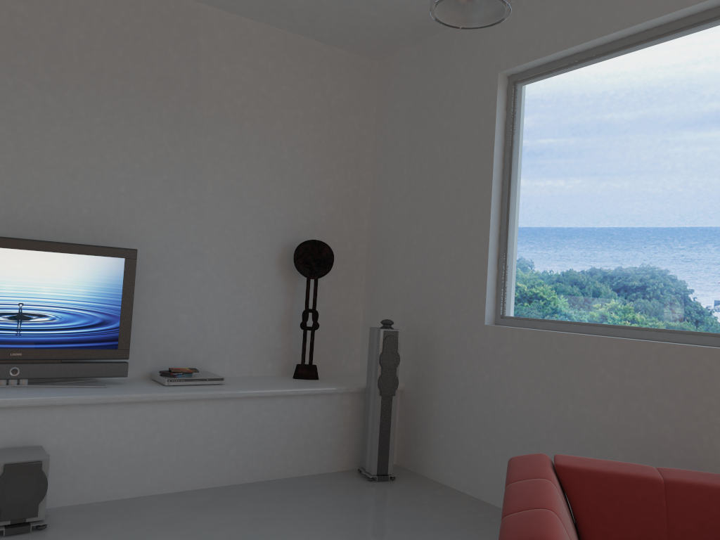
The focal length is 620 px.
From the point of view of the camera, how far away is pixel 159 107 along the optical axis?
15.0ft

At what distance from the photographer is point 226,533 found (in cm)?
342

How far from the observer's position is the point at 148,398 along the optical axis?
3900mm

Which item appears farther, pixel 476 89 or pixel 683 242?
pixel 476 89

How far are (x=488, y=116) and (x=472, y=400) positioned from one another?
204cm

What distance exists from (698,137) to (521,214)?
4.11 feet

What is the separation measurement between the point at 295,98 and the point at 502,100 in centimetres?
175

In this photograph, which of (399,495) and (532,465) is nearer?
(532,465)

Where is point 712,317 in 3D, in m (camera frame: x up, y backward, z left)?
(-0.25, -3.24, -1.83)

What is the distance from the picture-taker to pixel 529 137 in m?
4.34

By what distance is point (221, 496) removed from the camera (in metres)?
4.01

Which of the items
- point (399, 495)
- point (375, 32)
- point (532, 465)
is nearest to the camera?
point (532, 465)

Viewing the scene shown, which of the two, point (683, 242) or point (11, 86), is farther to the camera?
point (11, 86)

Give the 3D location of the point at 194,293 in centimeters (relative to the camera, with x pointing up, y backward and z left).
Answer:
(-18, -473, 126)

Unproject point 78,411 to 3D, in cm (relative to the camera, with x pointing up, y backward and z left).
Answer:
(-84, -372, 168)

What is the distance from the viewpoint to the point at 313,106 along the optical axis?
5.33 metres

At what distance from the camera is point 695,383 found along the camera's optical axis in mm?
3163

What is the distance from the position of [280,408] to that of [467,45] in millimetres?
3053

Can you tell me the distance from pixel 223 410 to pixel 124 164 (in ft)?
6.15

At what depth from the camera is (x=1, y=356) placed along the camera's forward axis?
3800 mm

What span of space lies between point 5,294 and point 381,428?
2.65 meters

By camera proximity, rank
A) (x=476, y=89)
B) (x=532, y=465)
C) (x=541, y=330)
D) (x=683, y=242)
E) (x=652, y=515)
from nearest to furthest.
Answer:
1. (x=652, y=515)
2. (x=532, y=465)
3. (x=683, y=242)
4. (x=541, y=330)
5. (x=476, y=89)

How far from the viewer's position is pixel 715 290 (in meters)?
3.24
